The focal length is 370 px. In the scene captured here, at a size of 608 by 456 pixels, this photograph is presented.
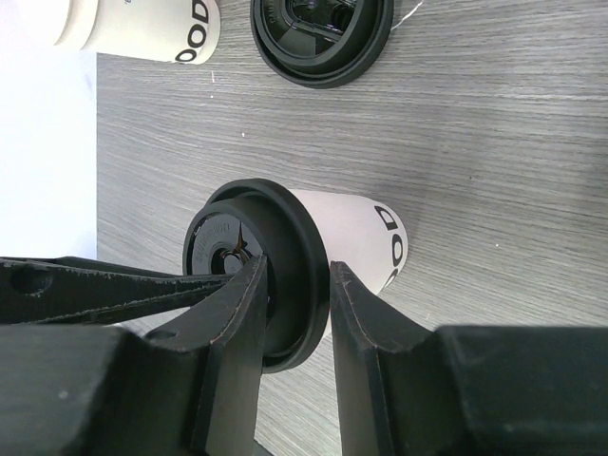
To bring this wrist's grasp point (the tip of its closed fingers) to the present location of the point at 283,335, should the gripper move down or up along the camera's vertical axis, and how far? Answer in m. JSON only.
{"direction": "down", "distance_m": 0.024}

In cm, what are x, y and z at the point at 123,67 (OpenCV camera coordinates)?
(-21.5, -18.9, 43.8)

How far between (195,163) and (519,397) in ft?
1.224

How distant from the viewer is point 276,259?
0.457 feet

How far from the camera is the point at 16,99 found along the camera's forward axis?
479mm

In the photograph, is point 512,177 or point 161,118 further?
point 161,118

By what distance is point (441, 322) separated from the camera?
0.233 meters

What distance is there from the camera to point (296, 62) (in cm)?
22.6

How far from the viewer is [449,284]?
22.7 centimetres

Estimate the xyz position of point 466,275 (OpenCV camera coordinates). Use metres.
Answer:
(0.096, 0.028, 0.220)

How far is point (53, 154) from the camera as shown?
0.526 m

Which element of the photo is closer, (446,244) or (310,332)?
(310,332)

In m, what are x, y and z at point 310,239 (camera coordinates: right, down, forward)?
(0.002, 0.005, 0.145)

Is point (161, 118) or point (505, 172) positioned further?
point (161, 118)

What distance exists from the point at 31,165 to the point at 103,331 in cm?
60.7

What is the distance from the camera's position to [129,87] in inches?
17.07

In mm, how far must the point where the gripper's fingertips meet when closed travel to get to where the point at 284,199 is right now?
30

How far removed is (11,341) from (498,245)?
0.221 metres

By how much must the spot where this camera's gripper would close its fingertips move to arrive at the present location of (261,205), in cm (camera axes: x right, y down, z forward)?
(-1.5, -2.7, 0.5)

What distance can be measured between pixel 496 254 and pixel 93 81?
1.760ft

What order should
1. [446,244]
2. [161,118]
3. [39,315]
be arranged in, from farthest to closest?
1. [161,118]
2. [446,244]
3. [39,315]

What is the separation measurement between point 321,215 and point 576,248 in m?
0.131

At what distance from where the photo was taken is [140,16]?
268 millimetres

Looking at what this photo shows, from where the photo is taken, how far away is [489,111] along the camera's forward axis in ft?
0.667

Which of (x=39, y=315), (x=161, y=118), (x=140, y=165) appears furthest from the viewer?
(x=140, y=165)

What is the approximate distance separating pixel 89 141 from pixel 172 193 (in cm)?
23.1

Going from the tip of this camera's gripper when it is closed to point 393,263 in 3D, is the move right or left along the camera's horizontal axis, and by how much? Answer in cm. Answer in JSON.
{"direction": "right", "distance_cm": 5.4}
